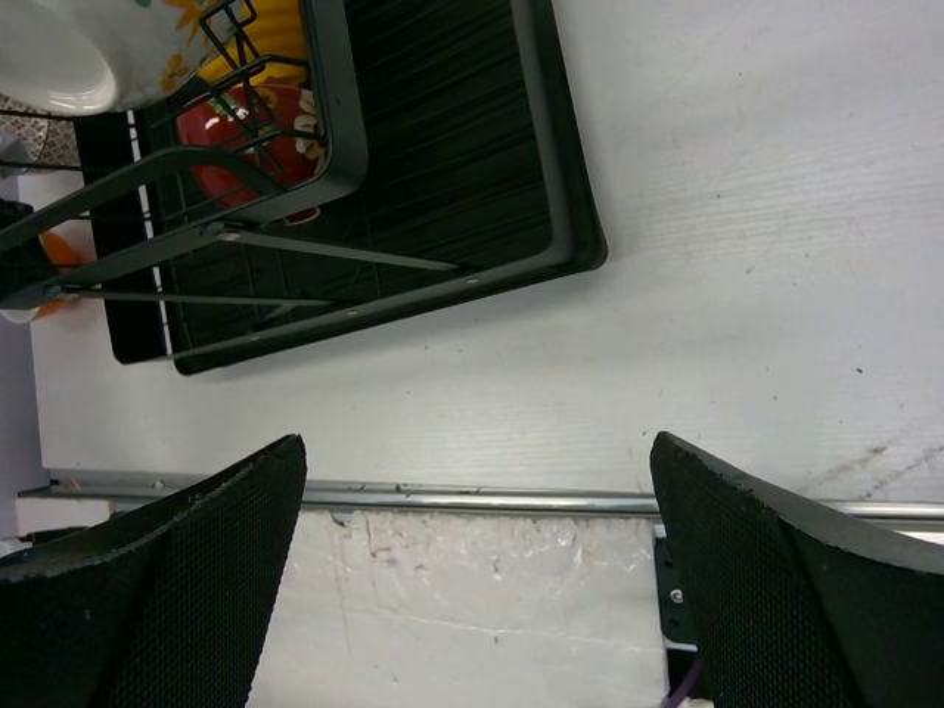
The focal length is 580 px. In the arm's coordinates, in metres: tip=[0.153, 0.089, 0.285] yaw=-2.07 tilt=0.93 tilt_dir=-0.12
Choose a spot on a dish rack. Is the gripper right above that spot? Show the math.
Dish rack: pixel (469, 207)
Where the gripper would land: (661, 375)
Offset right in the picture ≈ -0.130 m
Offset up in the picture ≈ 0.119 m
Picture right, in the arm's axes = (cos(yaw), sin(yaw)) = (cos(-2.07), sin(-2.07)) = (-0.479, -0.878)
Picture up, in the arm's axes = (-sin(yaw), cos(yaw)) = (0.878, -0.479)
Move = offset right × picture right + offset up × picture up = -0.130 × (-0.479, -0.878) + 0.119 × (0.878, -0.479) = (0.167, 0.057) m
Goal = tip + move = (0.153, 0.089) + (0.167, 0.057) = (0.320, 0.146) m
Distance to move = √(0.167² + 0.057²) = 0.176 m
Lined up (within 0.02 m)? 0.176 ≥ 0.02, so no
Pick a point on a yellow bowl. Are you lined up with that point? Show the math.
Yellow bowl: pixel (276, 33)
Where the gripper would land: (661, 375)
Offset right in the picture ≈ -0.236 m
Offset up in the picture ≈ 0.231 m
Picture right, in the arm's axes = (cos(yaw), sin(yaw)) = (cos(-2.07), sin(-2.07)) = (-0.479, -0.878)
Picture up, in the arm's axes = (-sin(yaw), cos(yaw)) = (0.878, -0.479)
Move = offset right × picture right + offset up × picture up = -0.236 × (-0.479, -0.878) + 0.231 × (0.878, -0.479) = (0.316, 0.097) m
Goal = tip + move = (0.153, 0.089) + (0.316, 0.097) = (0.469, 0.186) m
Distance to move = √(0.316² + 0.097²) = 0.331 m
Lined up (within 0.02 m)? 0.331 ≥ 0.02, so no
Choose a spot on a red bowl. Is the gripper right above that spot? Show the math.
Red bowl: pixel (292, 161)
Where the gripper would land: (661, 375)
Offset right in the picture ≈ -0.205 m
Offset up in the picture ≈ 0.136 m
Picture right, in the arm's axes = (cos(yaw), sin(yaw)) = (cos(-2.07), sin(-2.07)) = (-0.479, -0.878)
Picture up, in the arm's axes = (-sin(yaw), cos(yaw)) = (0.878, -0.479)
Move = offset right × picture right + offset up × picture up = -0.205 × (-0.479, -0.878) + 0.136 × (0.878, -0.479) = (0.218, 0.115) m
Goal = tip + move = (0.153, 0.089) + (0.218, 0.115) = (0.371, 0.204) m
Distance to move = √(0.218² + 0.115²) = 0.246 m
Lined up (within 0.02 m)? 0.246 ≥ 0.02, so no
